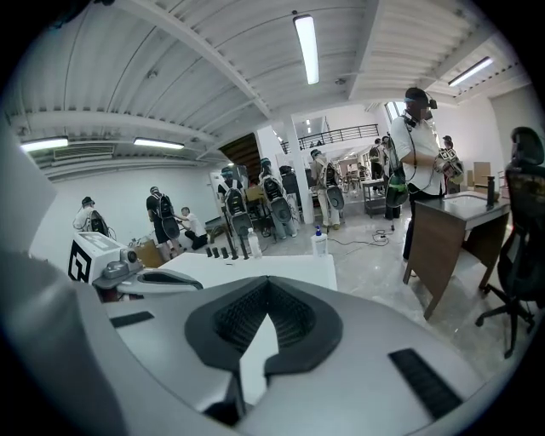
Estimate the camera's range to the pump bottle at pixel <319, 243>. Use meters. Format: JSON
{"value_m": 0.671}
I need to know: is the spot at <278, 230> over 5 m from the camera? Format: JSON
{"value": false}
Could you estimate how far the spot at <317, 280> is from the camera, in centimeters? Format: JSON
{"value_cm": 57.3}
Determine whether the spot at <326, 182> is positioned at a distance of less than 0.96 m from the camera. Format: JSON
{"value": false}
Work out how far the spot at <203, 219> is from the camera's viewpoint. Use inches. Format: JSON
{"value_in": 173.9}
